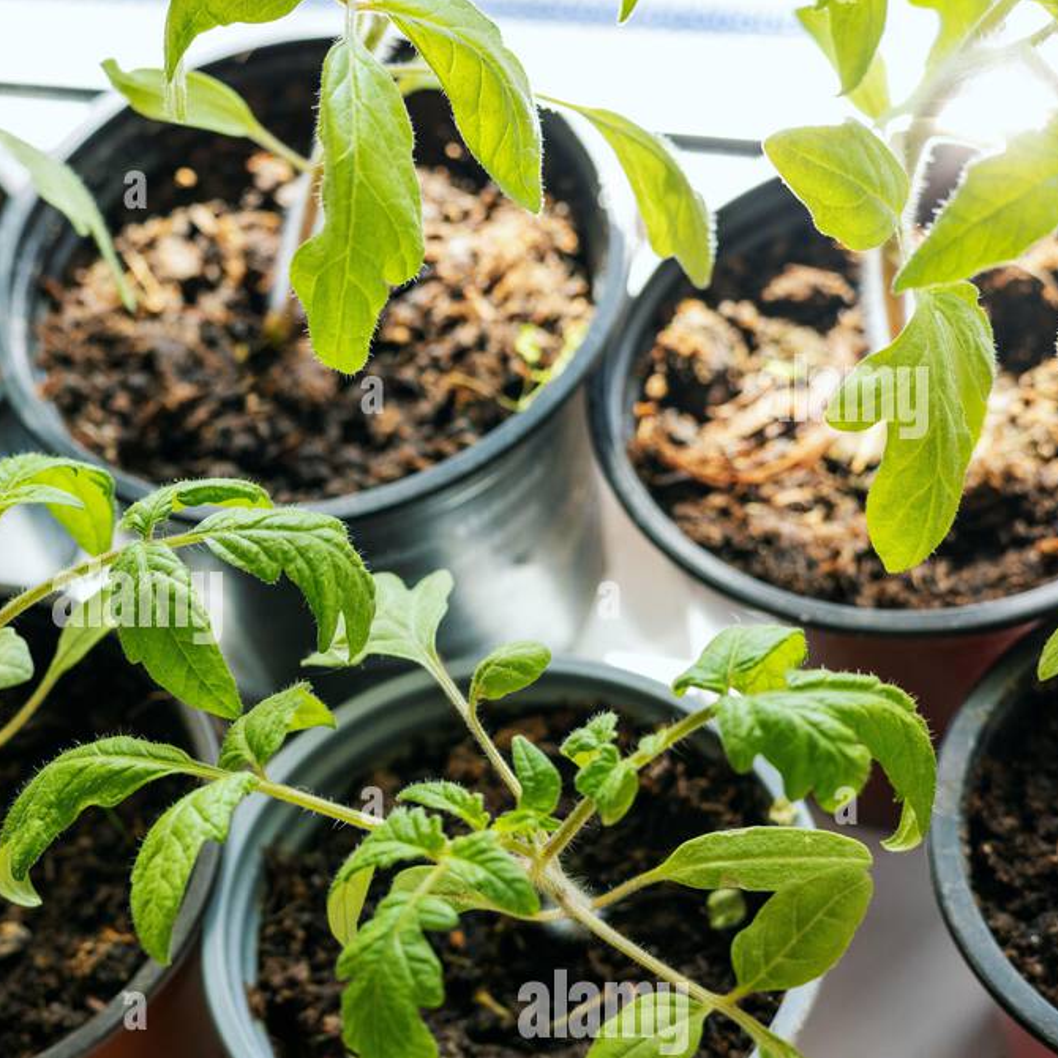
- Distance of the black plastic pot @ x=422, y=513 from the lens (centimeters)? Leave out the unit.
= 51.6
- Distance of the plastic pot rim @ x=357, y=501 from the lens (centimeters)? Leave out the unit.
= 51.0
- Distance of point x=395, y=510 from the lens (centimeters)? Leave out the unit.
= 51.0
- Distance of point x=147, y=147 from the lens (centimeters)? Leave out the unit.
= 58.0
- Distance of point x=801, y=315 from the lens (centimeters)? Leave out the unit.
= 55.2
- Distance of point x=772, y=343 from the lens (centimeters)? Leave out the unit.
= 54.8
